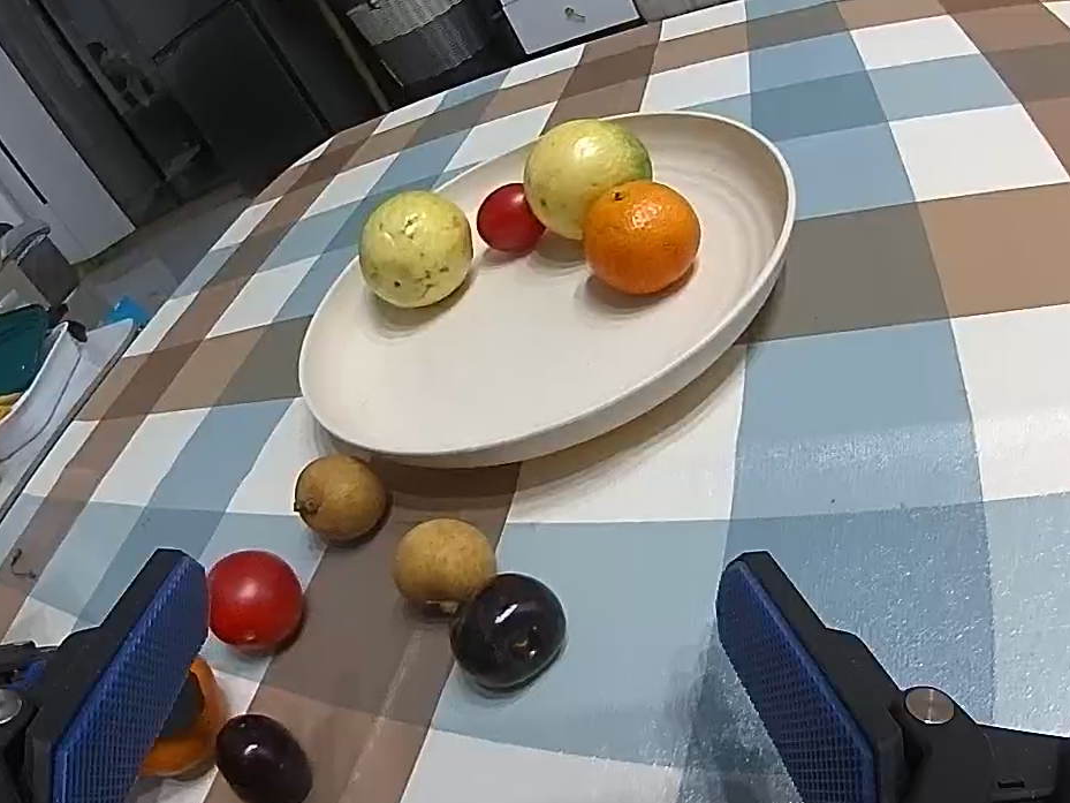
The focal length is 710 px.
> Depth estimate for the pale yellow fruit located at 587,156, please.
approx. 251 mm
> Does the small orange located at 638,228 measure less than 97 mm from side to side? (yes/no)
yes
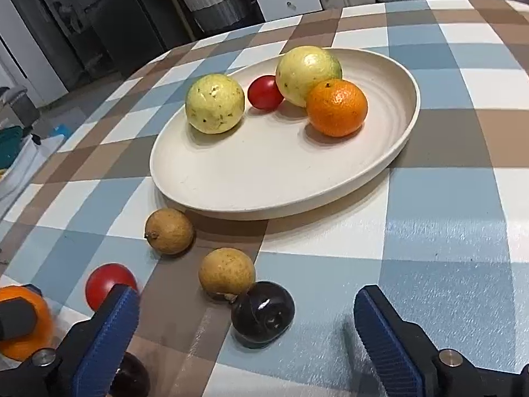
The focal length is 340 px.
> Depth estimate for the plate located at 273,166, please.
approx. 224 mm
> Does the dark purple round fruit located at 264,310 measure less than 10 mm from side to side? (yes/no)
no
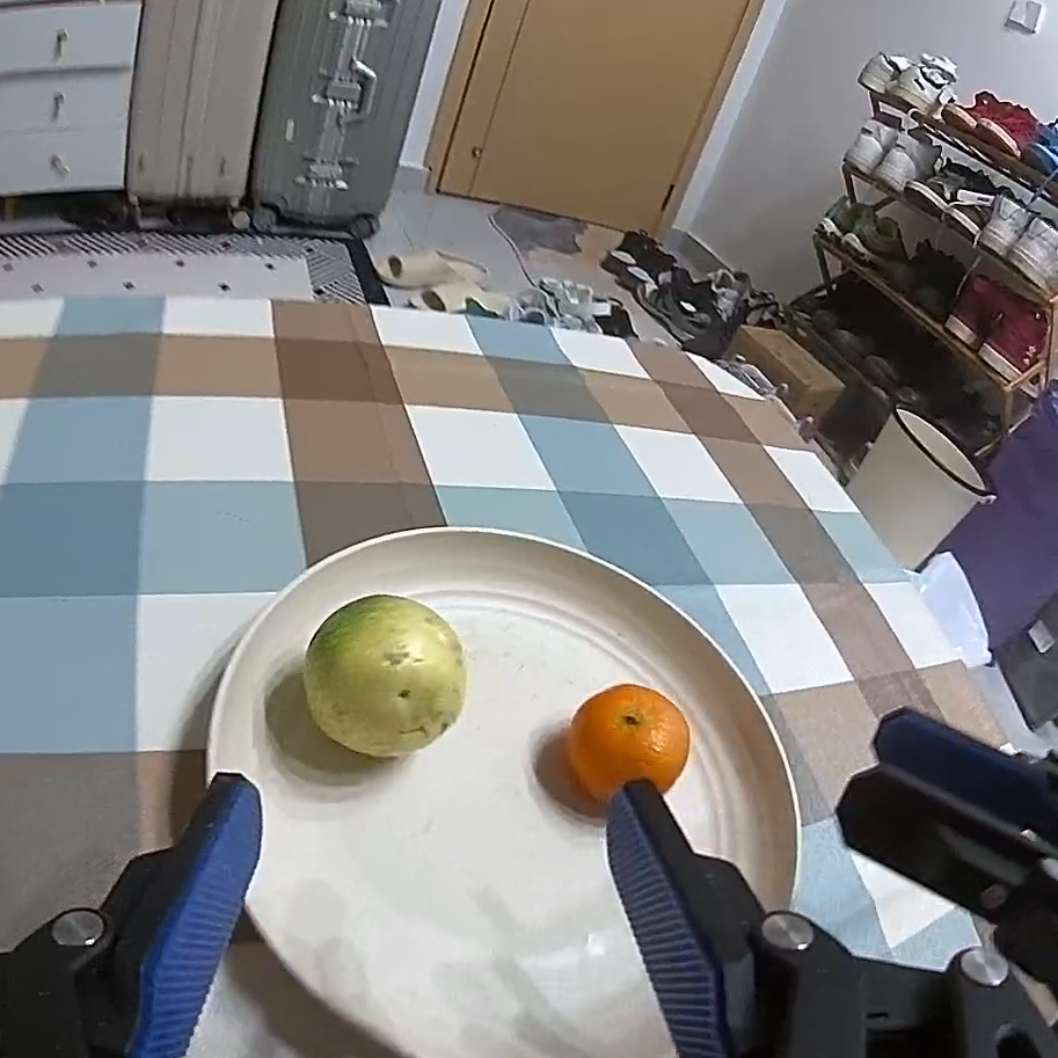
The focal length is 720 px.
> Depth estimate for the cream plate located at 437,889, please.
approx. 202 mm
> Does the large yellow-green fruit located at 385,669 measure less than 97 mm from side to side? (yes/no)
yes
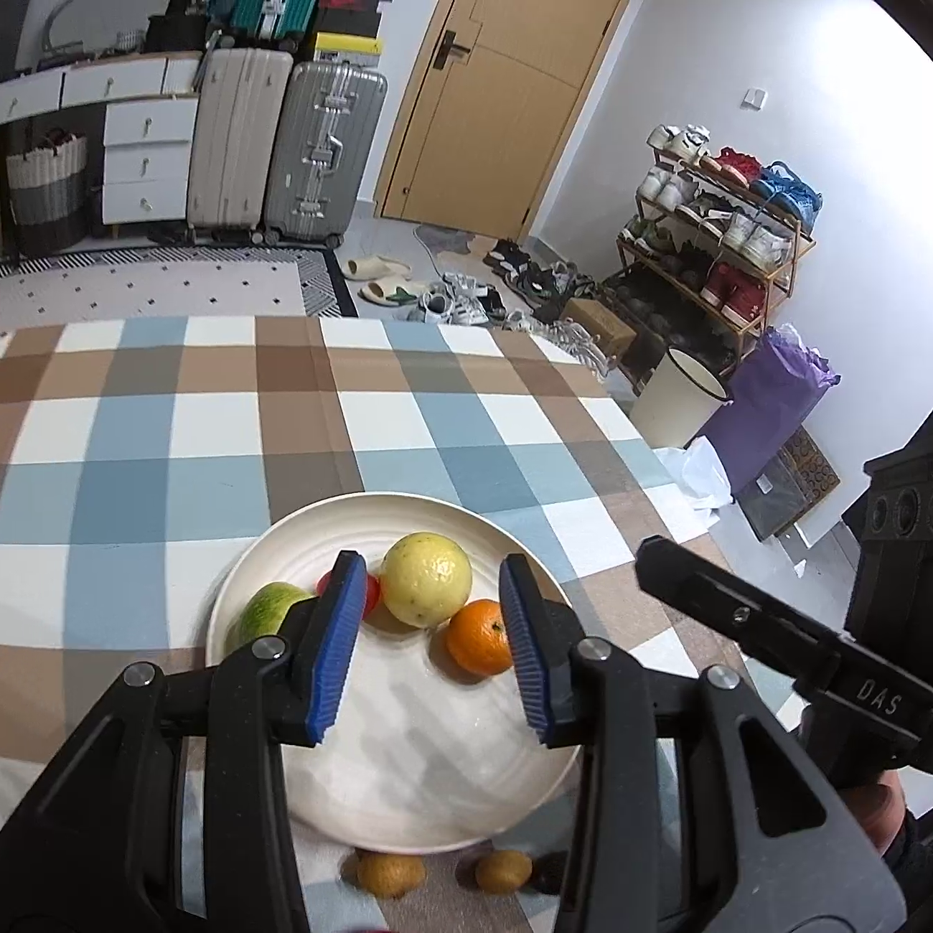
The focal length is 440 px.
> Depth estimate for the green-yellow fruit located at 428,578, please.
approx. 204 mm
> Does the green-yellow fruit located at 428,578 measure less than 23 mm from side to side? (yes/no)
no
